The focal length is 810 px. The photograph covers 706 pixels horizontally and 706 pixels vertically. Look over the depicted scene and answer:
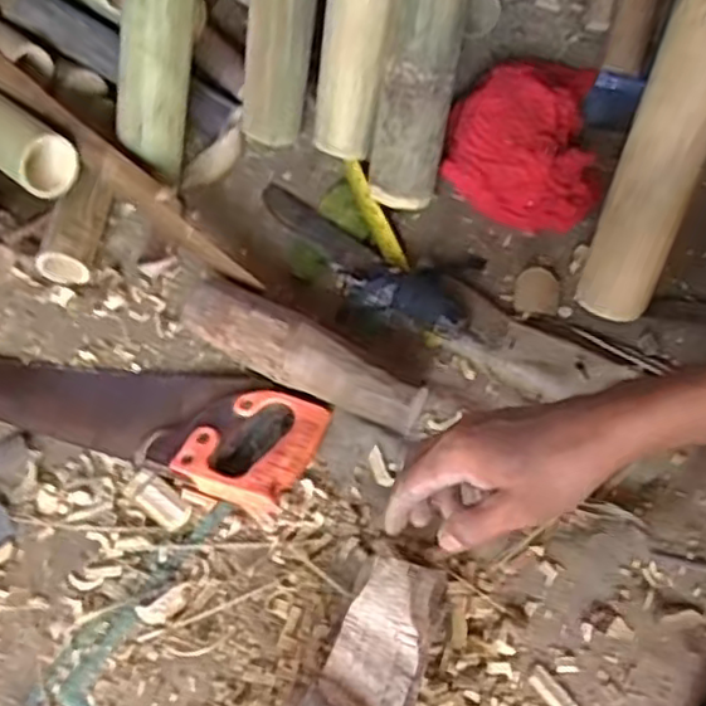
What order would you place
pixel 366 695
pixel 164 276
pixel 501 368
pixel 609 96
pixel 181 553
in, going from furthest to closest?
pixel 609 96, pixel 164 276, pixel 501 368, pixel 181 553, pixel 366 695

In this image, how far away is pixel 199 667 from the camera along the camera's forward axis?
2.110 feet

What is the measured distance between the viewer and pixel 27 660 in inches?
26.22

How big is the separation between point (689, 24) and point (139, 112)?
0.533 metres

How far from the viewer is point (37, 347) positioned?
854 mm

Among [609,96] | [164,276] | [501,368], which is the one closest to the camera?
[501,368]

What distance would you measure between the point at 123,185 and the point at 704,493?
0.645 meters

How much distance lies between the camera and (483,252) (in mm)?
874

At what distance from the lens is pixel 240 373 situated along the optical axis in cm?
80.8

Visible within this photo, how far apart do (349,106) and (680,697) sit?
0.642 m

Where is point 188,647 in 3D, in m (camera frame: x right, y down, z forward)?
(-0.135, 0.245, 0.657)

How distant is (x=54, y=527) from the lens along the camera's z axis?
0.737 m

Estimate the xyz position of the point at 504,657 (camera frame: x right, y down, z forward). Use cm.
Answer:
(12.2, 24.6, 62.9)

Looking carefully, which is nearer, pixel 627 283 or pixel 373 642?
pixel 373 642

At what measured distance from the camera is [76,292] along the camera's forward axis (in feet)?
2.910

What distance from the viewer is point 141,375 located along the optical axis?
82.2 centimetres

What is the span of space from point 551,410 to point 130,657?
41.5cm

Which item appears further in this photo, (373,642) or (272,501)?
(272,501)

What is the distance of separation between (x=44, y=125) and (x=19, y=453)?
0.355m

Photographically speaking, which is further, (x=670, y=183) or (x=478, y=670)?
(x=670, y=183)

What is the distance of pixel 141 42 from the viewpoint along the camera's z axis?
84.3 cm

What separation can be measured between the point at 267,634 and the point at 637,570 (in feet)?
1.025

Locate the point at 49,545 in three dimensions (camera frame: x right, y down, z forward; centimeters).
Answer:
(-27.1, 17.6, 72.8)
